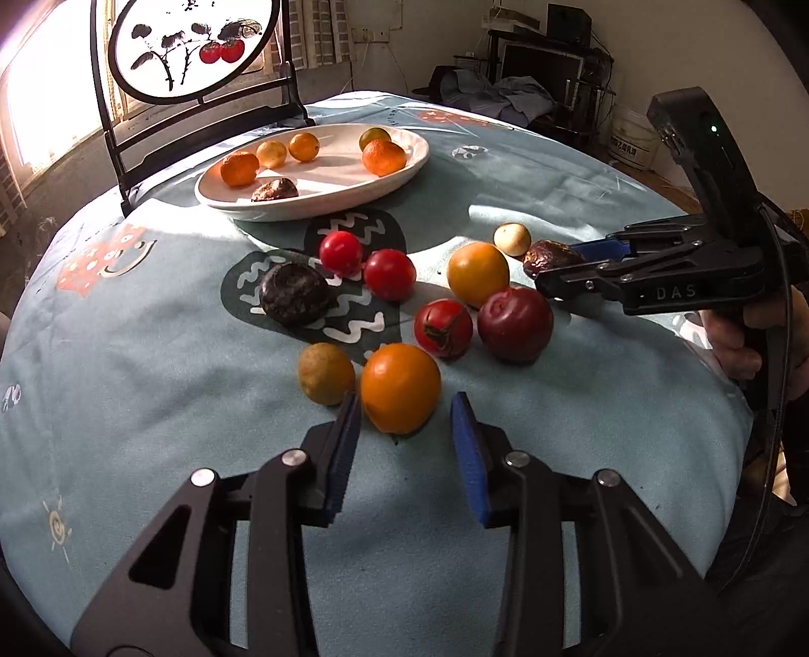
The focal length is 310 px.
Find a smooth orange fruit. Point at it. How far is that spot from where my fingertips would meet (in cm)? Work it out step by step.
Where the fingertips would meet: pixel (403, 401), depth ≈ 13.1 cm
Smooth orange fruit: pixel (400, 379), depth ≈ 12.1 cm
Forward = object depth - fingertip depth = 12.1 - 13.1 = -1.0 cm
Right of the fingertips ≈ -0.1 cm
Down from the fingertips ≈ -1.2 cm
Total distance = √(forward² + right² + down²) = √((-1.0)² + (-0.1)² + (-1.2)²) = 1.6 cm
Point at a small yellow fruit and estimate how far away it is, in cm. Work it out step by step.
Location: (327, 377)
Edge pixels: (319, 343), (333, 405)
Apparent size = √((333 - 319)² + (405 - 343)²) = 64 px
Actual size ≈ 2.9 cm
Depth = focal length × actual size / apparent size = 310 × 2.9 / 64 = 14.0 cm
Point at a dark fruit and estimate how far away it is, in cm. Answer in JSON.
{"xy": [546, 254], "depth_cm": 18.6}
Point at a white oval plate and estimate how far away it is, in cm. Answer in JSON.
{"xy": [344, 190], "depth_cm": 21.2}
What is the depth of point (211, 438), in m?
0.127
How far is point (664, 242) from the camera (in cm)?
15.1
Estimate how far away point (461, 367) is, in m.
0.157
